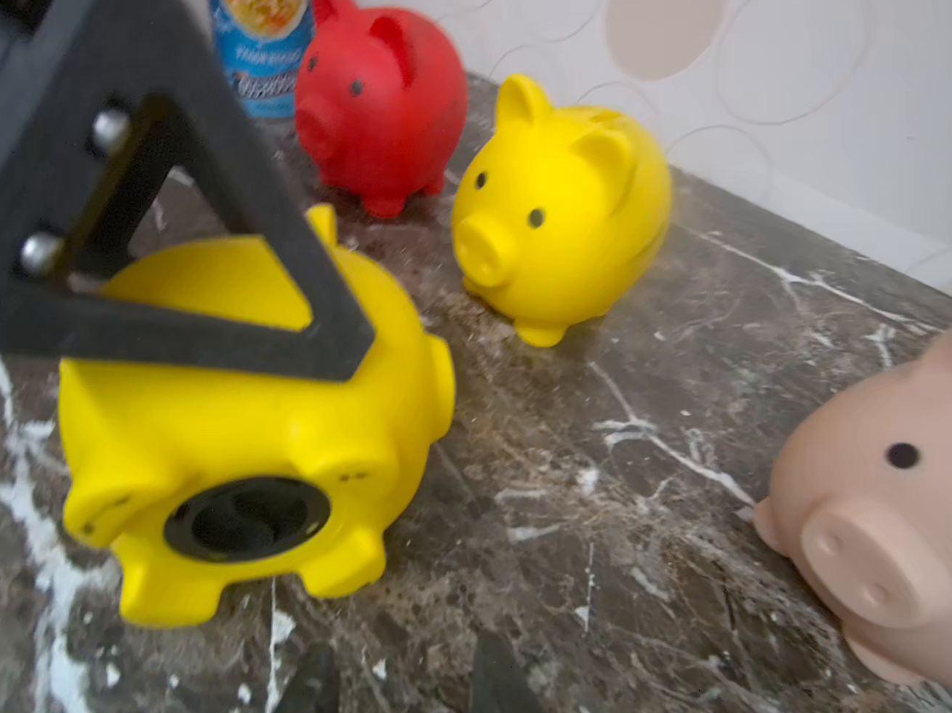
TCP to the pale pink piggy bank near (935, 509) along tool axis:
51 millimeters
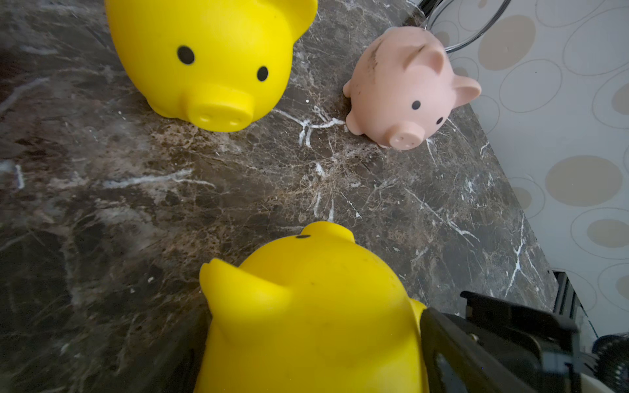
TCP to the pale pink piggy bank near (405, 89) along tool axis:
156 millimeters
